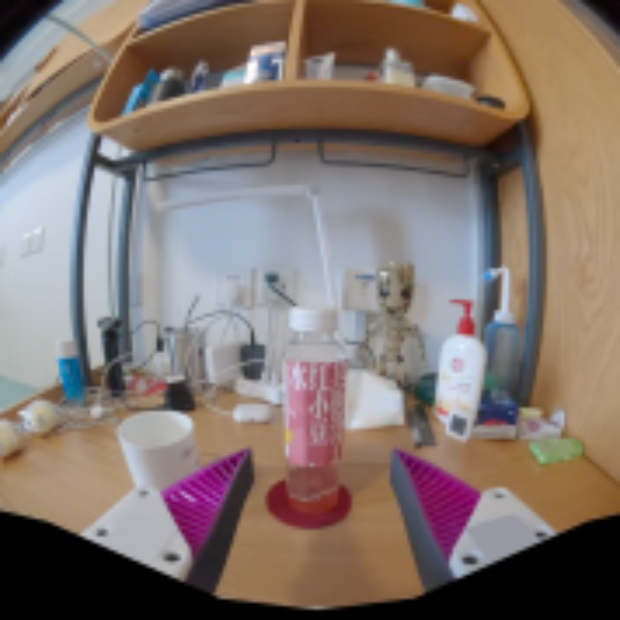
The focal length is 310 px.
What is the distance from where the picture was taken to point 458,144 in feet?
1.581

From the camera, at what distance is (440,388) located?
1.426ft

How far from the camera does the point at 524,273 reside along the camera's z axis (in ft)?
1.563

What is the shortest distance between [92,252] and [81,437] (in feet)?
1.805

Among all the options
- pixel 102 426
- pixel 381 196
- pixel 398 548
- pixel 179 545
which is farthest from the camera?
pixel 381 196

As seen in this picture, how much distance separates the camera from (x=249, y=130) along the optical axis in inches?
19.67

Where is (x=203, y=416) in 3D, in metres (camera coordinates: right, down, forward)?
(-0.173, 0.169, 0.451)

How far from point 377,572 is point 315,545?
6.1 centimetres

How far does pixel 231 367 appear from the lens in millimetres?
540

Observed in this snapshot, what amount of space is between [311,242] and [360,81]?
1.142ft

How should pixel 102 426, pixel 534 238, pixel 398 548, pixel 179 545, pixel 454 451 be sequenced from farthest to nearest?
pixel 534 238 > pixel 102 426 > pixel 454 451 > pixel 398 548 > pixel 179 545

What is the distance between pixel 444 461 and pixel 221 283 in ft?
1.764

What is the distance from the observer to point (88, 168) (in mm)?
432

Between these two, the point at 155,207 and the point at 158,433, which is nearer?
the point at 158,433

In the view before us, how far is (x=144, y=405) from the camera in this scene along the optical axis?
17.88 inches

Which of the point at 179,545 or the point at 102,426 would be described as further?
the point at 102,426

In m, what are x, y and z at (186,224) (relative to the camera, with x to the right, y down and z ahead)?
(-0.279, -0.197, 0.632)

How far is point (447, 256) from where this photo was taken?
62.1 centimetres

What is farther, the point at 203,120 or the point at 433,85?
the point at 203,120

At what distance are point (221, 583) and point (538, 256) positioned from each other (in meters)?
0.602

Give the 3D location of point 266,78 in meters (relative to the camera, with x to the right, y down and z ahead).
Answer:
(-0.074, -0.383, 0.385)

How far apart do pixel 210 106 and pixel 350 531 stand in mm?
586

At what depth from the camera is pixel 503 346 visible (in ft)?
1.723
